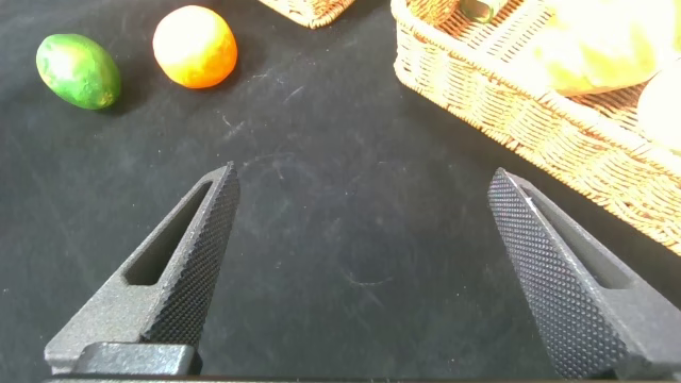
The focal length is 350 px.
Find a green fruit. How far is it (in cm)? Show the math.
Pixel: (79, 70)
Endpoints: (60, 96), (98, 45)
Size in the image = √((98 − 60)² + (96 − 45)²) = 64 px
Actual size ≈ 6.1 cm
Depth = focal length × actual size ÷ size in the image = 350 × 6.1 ÷ 64 = 33.4 cm
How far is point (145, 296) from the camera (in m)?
0.078
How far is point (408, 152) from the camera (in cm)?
27.8
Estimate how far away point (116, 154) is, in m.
0.334
